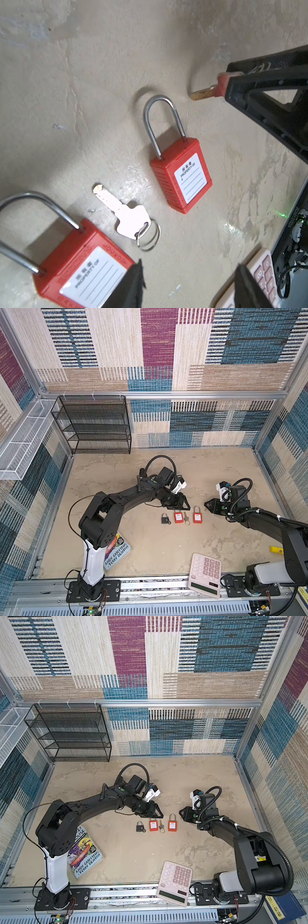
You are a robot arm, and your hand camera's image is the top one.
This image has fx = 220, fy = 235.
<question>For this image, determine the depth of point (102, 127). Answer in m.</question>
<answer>0.149 meters.</answer>
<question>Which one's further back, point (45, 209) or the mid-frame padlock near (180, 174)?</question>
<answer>The mid-frame padlock near (180, 174).</answer>
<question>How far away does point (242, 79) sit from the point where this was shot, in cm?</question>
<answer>12.9 centimeters.</answer>
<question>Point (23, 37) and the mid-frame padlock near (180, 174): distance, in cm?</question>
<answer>11.8 centimeters.</answer>
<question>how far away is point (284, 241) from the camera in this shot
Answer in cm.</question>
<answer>32.9 centimeters.</answer>
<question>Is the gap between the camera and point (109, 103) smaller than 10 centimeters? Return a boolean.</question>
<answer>False</answer>
